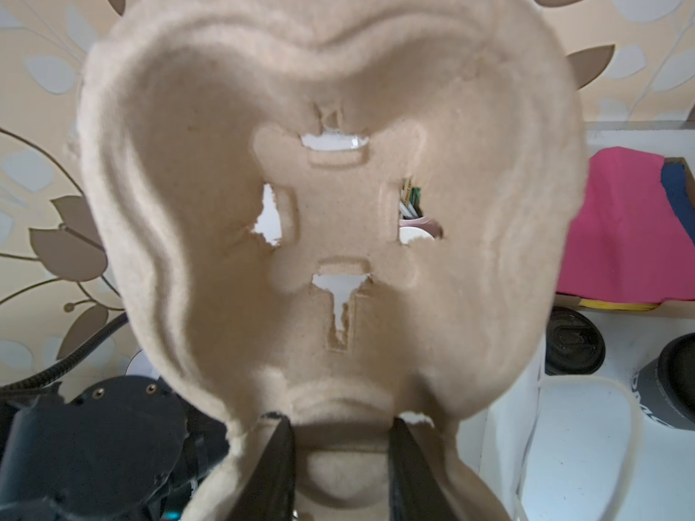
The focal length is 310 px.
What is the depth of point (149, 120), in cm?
6.5
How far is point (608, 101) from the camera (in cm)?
56.0
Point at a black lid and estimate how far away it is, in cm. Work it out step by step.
Location: (576, 344)
Edge pixels: (574, 374), (576, 312)
Apparent size = √((576 − 574)² + (374 − 312)²) = 62 px
Real size ≈ 7.7 cm
Depth = focal length × real size / apparent size = 310 × 7.7 / 62 = 38.5 cm
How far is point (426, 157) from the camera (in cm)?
8.1
